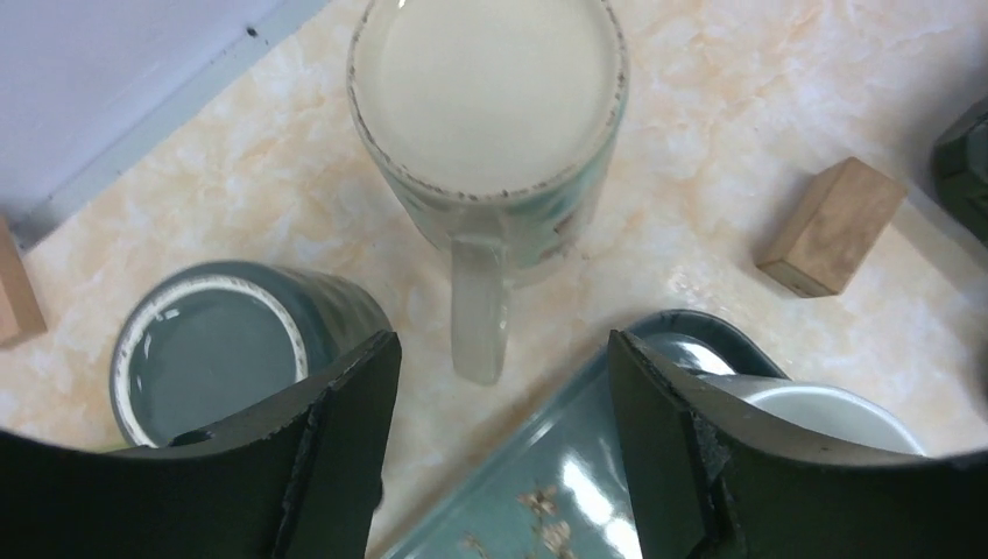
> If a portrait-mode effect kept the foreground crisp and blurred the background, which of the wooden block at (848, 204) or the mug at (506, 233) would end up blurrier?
the wooden block
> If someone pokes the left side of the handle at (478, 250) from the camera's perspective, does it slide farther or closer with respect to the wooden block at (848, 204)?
closer
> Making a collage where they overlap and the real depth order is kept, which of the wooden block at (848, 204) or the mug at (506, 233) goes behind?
the wooden block
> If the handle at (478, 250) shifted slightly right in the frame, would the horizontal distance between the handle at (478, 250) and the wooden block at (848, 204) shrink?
yes
